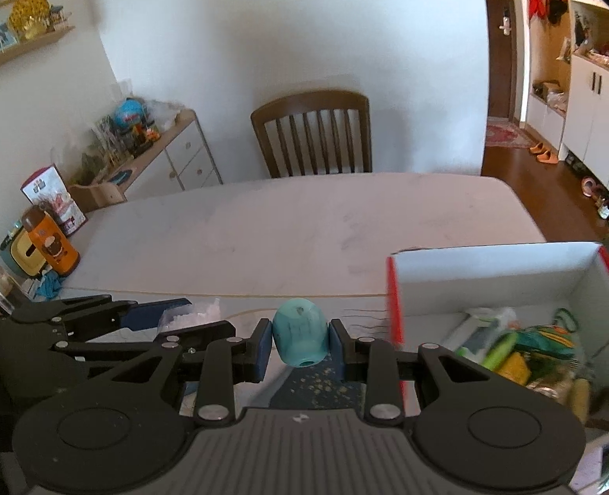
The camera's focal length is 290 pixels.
farther from camera (the low sideboard located at [161, 156] vs the wooden chair located at [312, 132]) ... the wooden chair
farther from camera (the spot at [439, 69] vs the orange bottle located at [50, 239]) ... the spot at [439, 69]
farther from camera (the spot at [200, 24] vs the spot at [442, 217]) ... the spot at [200, 24]
farther from camera (the spot at [152, 309] vs the spot at [101, 68]) ... the spot at [101, 68]
farther from camera (the spot at [427, 111] vs the spot at [372, 294]) ... the spot at [427, 111]
the low sideboard located at [161, 156] distance from the wooden chair located at [312, 132] ... 59.1 cm
